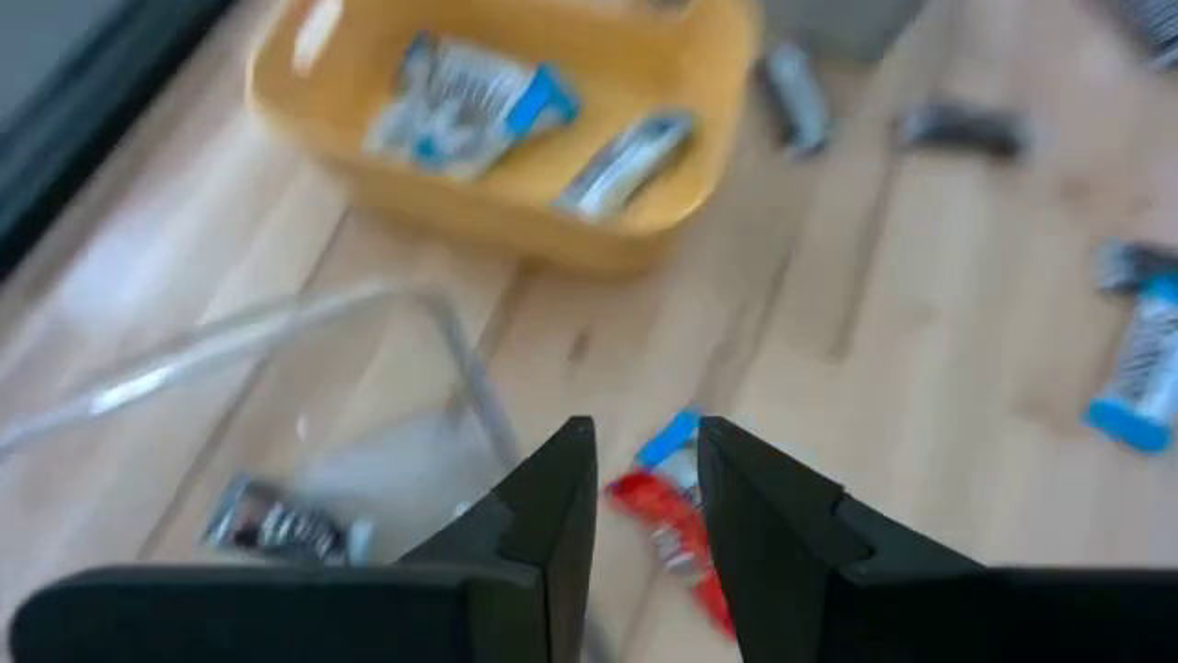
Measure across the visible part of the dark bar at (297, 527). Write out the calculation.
Actual size ≈ 6.8 cm
Edge pixels: (216, 508), (370, 544)
Apparent size = √((370 − 216)² + (544 − 508)²) = 158 px
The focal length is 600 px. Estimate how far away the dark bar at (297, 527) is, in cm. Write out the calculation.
Distance from the camera = focal length × actual size ÷ apparent size = 600 × 6.8 ÷ 158 = 25.8 cm
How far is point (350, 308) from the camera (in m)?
0.30
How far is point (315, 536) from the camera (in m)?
0.25
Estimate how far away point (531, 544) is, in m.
0.06
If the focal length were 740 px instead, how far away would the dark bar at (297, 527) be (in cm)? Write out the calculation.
Distance from the camera = focal length × actual size ÷ apparent size = 740 × 6.8 ÷ 158 = 31.8 cm
